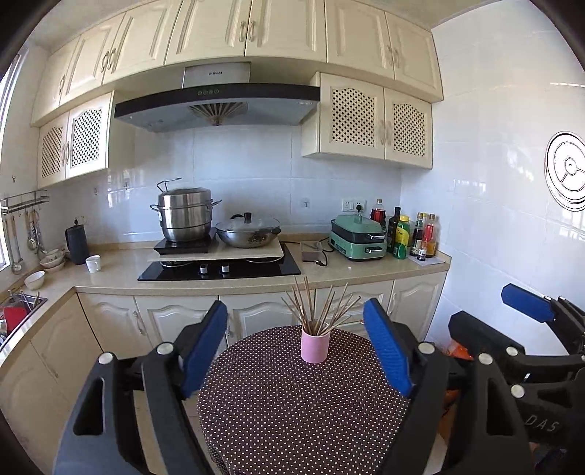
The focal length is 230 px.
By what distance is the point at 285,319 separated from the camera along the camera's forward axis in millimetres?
951

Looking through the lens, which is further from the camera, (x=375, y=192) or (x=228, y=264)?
(x=375, y=192)

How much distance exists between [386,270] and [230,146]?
1.10m

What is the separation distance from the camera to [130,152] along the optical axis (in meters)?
1.02

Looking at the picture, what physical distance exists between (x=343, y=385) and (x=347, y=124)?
1.09m

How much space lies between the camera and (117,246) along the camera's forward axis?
3.958 feet

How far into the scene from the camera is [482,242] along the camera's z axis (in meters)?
0.83

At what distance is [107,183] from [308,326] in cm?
153.1

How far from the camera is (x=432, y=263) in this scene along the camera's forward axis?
3.481 ft

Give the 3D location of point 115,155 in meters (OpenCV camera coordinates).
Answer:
(-0.970, -0.484, 0.855)

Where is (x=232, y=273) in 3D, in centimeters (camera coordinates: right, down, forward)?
(-27.2, 12.9, 95.8)

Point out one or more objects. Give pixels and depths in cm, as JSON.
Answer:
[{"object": "pink cup", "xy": [315, 345], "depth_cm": 56.9}, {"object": "steel steamer pot", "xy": [184, 216], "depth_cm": 93.0}, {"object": "kitchen counter", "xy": [121, 270], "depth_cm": 91.0}, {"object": "green appliance", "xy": [358, 238], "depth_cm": 106.3}, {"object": "black hob", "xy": [219, 270], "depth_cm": 97.9}, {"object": "brown dotted cloth", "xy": [292, 402], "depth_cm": 45.6}]

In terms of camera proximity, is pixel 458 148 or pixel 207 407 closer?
pixel 207 407

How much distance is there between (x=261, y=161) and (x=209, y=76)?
612 millimetres

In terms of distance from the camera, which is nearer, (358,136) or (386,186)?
(358,136)

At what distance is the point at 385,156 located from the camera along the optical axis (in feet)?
3.51

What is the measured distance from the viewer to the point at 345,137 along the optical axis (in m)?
1.00

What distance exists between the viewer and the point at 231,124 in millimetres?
1161
